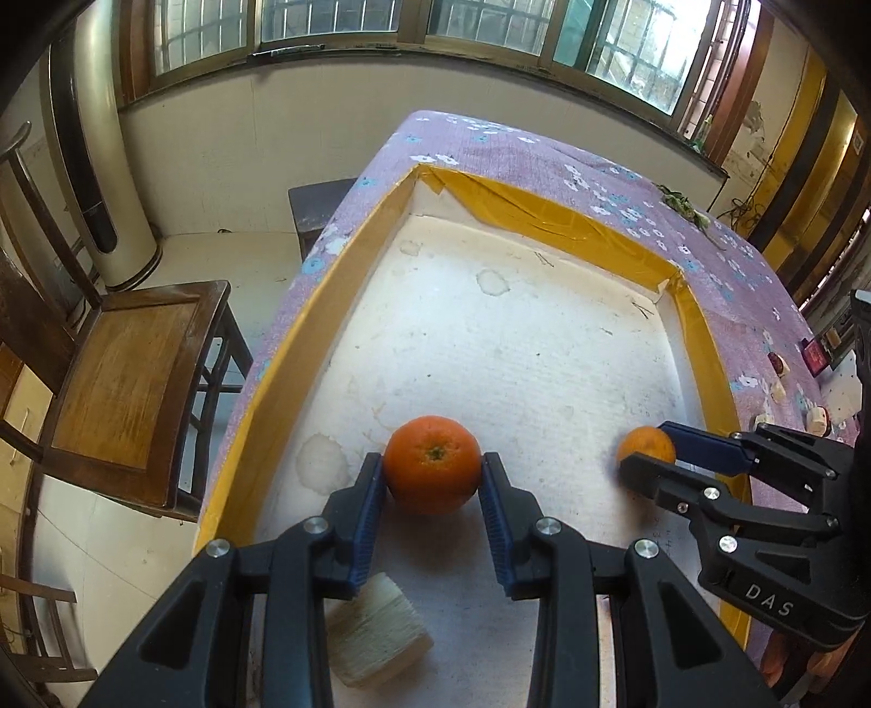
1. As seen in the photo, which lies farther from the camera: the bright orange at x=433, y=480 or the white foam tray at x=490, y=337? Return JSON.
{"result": "white foam tray"}
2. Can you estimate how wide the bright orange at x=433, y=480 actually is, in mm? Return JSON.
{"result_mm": 33}
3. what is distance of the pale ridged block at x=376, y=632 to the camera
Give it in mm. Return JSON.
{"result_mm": 70}
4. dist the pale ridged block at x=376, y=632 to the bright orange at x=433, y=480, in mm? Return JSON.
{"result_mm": 50}
